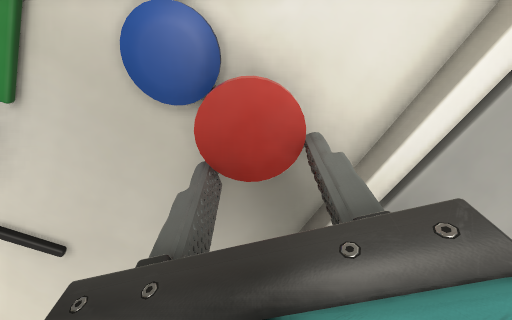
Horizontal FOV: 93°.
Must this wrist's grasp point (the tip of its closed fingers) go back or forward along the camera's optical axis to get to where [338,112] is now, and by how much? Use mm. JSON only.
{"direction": "forward", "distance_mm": 26}

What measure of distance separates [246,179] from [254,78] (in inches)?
2.36

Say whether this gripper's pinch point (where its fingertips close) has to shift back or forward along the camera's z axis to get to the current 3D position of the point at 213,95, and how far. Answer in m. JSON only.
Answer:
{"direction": "back", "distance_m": 0.028}

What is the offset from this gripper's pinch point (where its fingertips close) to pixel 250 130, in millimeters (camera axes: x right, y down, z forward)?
(-6, -17, -18)

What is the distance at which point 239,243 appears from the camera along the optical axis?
24.4 centimetres

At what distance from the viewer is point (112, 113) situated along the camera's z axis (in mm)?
178

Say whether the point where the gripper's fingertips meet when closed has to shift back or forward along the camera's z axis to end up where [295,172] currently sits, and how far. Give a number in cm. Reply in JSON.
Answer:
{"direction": "forward", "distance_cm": 5.1}

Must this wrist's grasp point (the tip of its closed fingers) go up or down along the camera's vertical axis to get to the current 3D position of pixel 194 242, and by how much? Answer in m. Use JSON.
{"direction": "down", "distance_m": 0.033}

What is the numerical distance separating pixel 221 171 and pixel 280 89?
59 millimetres

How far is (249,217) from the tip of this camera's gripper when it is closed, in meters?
0.092

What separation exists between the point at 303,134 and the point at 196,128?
0.059 metres

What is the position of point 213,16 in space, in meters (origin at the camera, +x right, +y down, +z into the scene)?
(-0.026, -0.087, 0.149)

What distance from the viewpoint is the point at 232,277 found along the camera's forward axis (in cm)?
5.9

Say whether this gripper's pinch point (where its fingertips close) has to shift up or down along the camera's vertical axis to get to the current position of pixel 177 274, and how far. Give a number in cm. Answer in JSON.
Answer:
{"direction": "down", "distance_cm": 2.9}

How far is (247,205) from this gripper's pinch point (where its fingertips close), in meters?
0.080

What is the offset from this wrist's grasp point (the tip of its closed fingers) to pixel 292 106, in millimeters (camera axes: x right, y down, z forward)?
(16, -29, -25)

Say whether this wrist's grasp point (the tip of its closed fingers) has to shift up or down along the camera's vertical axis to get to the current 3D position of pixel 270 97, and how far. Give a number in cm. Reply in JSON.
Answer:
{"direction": "up", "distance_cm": 3.3}

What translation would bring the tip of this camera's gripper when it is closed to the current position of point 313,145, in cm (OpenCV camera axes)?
(2.8, -0.8, -2.3)

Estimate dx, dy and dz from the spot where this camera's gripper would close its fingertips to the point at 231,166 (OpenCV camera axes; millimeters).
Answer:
(-17, 3, -7)

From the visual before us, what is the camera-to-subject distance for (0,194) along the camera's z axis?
21.3 cm
